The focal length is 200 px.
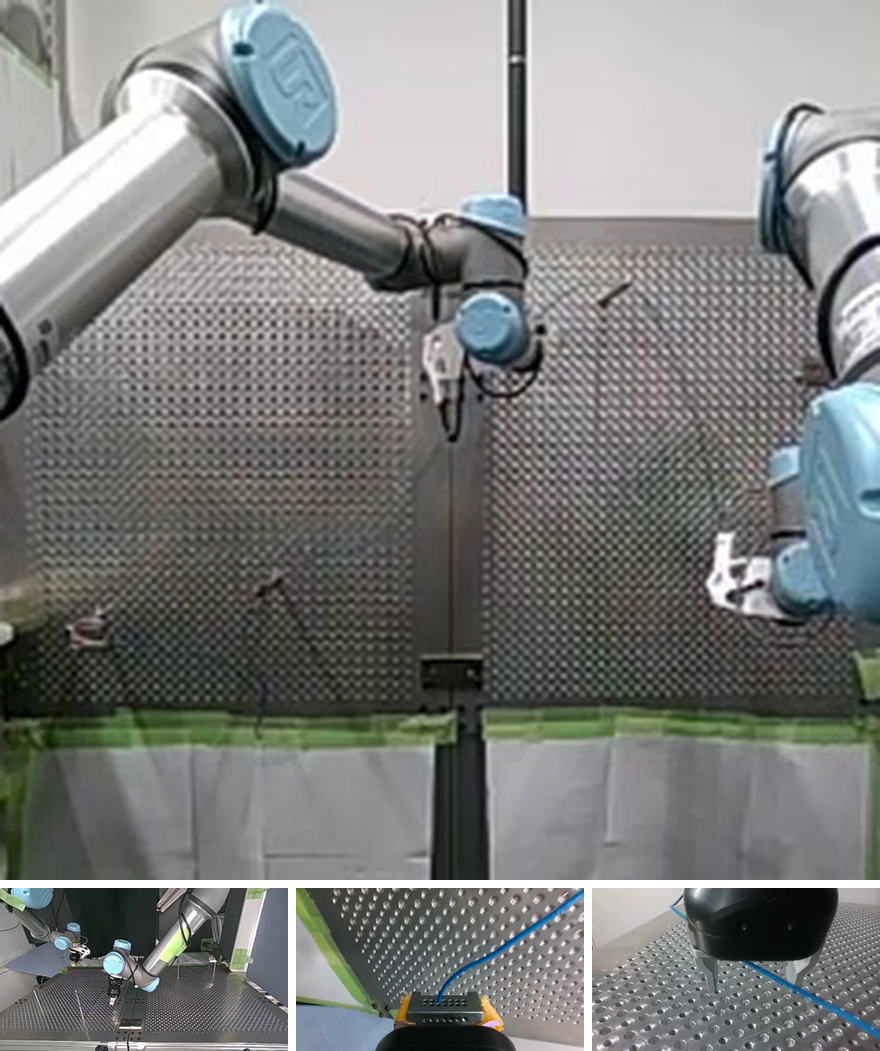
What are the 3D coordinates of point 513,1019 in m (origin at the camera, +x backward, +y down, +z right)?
(-0.330, 0.072, 0.116)

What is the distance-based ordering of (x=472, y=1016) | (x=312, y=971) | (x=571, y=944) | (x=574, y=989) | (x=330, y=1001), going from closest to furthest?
1. (x=472, y=1016)
2. (x=571, y=944)
3. (x=574, y=989)
4. (x=312, y=971)
5. (x=330, y=1001)

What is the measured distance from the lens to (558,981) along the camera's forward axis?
25.0 centimetres

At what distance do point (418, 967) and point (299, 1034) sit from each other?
1.649ft

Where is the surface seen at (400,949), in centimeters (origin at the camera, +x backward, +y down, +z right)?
(-28.7, -3.5, -5.6)

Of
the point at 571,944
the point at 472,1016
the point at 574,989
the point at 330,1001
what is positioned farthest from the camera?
the point at 330,1001

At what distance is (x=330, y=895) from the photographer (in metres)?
0.25

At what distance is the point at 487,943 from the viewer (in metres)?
0.24

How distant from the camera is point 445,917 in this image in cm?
22.9

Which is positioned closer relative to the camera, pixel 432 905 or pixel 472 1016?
pixel 472 1016

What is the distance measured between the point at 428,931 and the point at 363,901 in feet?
0.28

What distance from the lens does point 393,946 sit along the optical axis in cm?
28.7

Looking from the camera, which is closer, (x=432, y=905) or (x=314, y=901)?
(x=432, y=905)

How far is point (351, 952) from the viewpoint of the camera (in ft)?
1.06

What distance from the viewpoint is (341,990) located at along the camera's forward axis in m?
0.43

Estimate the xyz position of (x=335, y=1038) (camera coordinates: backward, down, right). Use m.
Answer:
(-0.571, 0.176, -0.292)

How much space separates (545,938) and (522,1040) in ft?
0.73

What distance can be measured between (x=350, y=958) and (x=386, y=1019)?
21.2 cm

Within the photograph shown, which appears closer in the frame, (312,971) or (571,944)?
(571,944)

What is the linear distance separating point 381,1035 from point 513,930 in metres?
0.44

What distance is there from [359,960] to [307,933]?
89mm

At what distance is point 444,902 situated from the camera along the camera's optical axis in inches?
8.56

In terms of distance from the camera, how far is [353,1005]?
1.546 feet
